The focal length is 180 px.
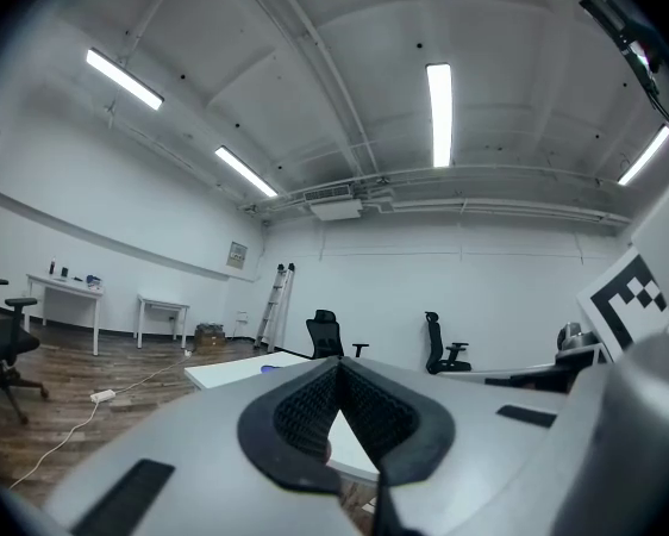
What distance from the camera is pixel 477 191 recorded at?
253.6 cm

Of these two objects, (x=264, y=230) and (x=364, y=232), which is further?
(x=264, y=230)

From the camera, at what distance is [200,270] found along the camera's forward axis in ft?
9.932

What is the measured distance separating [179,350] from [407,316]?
3.608 metres

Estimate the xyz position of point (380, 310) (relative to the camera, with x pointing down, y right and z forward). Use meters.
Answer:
(0.689, 0.747, 2.832)

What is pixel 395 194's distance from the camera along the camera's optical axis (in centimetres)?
288.7

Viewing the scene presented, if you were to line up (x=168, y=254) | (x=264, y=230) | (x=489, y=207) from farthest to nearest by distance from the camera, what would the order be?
(x=264, y=230), (x=168, y=254), (x=489, y=207)

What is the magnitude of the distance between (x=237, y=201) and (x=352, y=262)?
2.832 meters

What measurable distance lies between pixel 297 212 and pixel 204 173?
6.853 feet

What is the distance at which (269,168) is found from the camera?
2.872 m

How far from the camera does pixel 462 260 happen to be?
2.504 meters

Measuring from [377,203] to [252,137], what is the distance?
223.5cm

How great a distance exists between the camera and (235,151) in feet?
7.354

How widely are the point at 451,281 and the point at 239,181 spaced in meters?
4.204

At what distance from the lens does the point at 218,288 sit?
11.046 feet

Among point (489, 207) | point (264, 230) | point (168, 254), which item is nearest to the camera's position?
point (489, 207)

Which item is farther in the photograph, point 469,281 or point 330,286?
point 330,286

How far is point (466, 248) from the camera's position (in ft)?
8.276

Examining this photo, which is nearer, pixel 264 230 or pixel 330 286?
pixel 330 286

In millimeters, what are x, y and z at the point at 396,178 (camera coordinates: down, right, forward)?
(-1467, 1011, 2674)

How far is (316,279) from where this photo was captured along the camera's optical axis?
11.432 ft

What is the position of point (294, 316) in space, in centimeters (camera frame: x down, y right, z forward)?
(95.7, -79.2, 345.0)

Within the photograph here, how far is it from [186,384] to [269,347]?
5.899 ft
